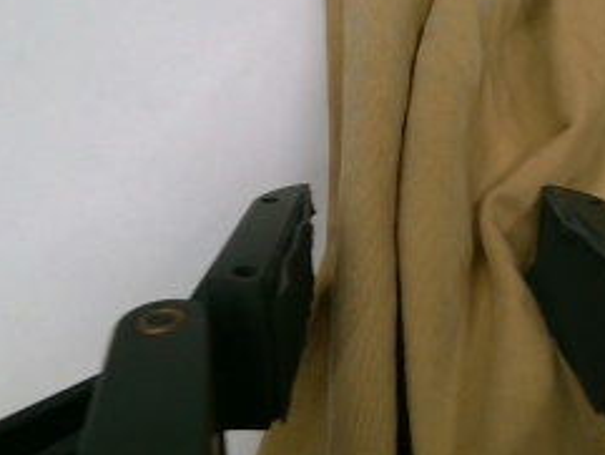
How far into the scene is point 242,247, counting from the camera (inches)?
Looks like 3.3 inches.
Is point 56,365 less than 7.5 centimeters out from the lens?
no
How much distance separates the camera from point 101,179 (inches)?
Close to 5.7 inches.
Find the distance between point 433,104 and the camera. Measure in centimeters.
It's roughly 10.7 centimeters from the lens.
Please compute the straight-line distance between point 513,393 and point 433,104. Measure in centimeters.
~5.7 centimeters
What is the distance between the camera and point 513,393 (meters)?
0.089 meters or so.
